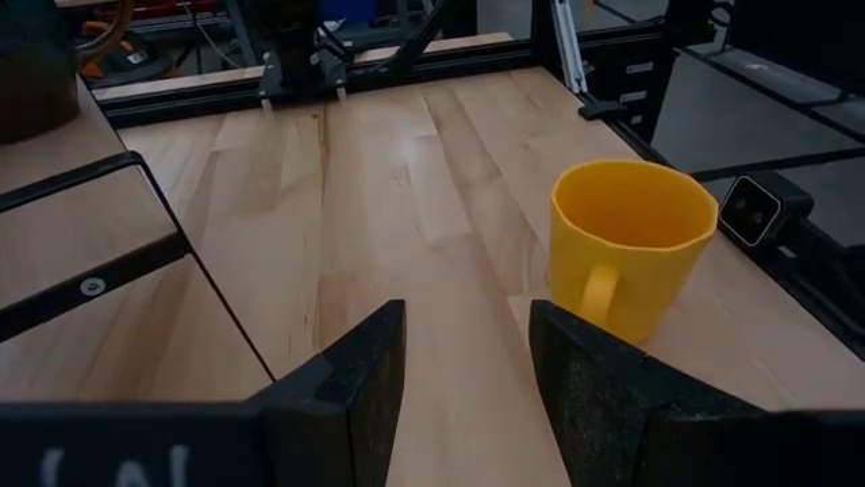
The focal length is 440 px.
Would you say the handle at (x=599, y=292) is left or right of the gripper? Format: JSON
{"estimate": "right"}
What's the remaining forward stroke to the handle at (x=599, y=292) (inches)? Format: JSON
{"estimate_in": 4.0}
